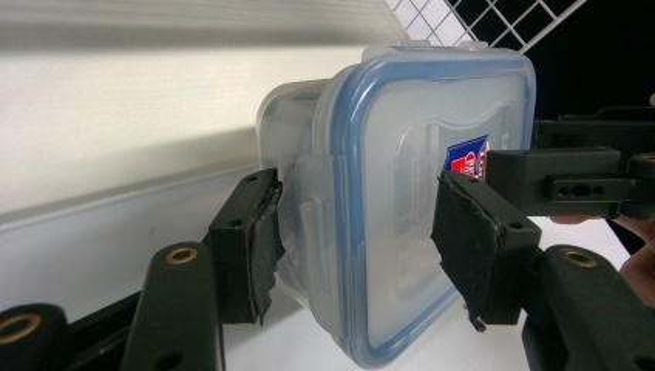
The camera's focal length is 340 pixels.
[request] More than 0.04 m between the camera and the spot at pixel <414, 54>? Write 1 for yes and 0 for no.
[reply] 1
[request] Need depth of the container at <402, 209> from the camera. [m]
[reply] 0.100
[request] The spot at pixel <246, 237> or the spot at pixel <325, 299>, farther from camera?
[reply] spot at pixel <325, 299>
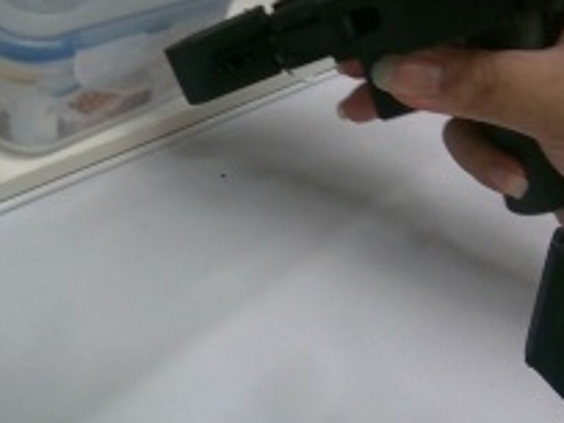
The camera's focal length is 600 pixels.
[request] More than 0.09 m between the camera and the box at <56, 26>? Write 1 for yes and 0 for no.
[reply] 1
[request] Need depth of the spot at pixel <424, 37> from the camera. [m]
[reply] 0.192
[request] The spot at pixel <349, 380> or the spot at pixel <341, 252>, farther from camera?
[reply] spot at pixel <341, 252>
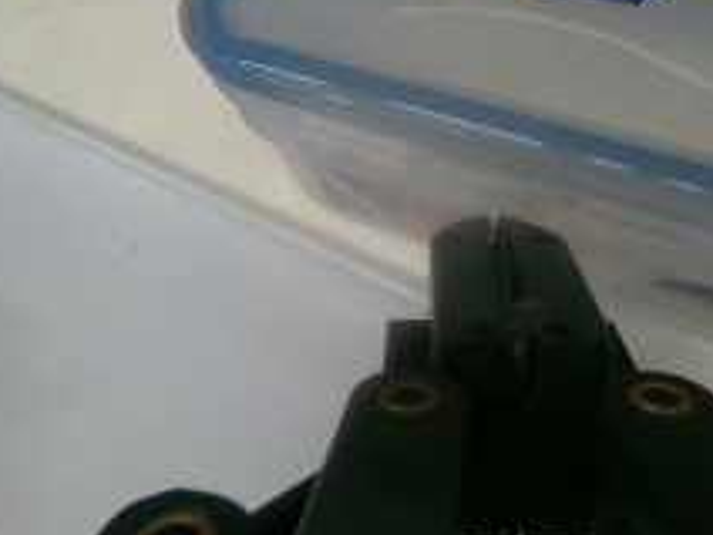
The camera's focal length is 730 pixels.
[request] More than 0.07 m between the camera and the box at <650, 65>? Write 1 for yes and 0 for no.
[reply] 1
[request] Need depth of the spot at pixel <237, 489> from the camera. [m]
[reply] 0.149
